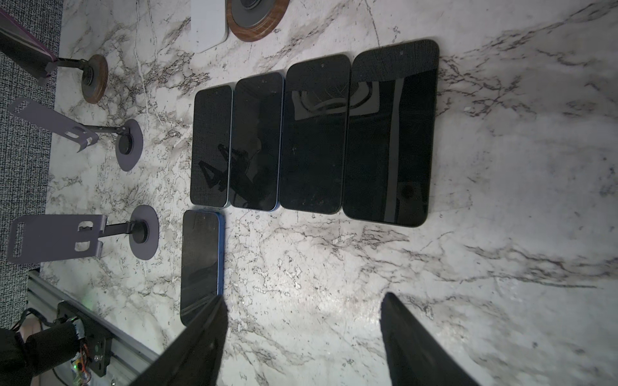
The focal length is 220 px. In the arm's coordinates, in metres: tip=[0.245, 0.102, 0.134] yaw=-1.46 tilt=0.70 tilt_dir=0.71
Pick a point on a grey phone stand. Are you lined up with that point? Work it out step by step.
Grey phone stand: at (56, 237)
Going straight down, the gripper lands at: (353, 253)
Gap right in the image ~ -0.357 m
Gap up in the image ~ 0.005 m
Image right, in the arm's axes = (cos(yaw), sin(yaw)) = (cos(-1.46), sin(-1.46)) = (0.111, -0.994)
Image up, in the arm's axes = (-sin(yaw), cos(yaw)) = (0.994, 0.111)
Move = gap right * image right + gap up * image up = -0.357 * (0.111, -0.994) + 0.005 * (0.994, 0.111) = (-0.035, 0.355) m
Goal = tip + move = (0.245, 0.102) + (-0.035, 0.355) = (0.210, 0.457) m
Distance to move = sqrt((-0.035)**2 + 0.355**2) = 0.357 m
Lined up (within 0.02 m)? 0.357 >= 0.02, so no
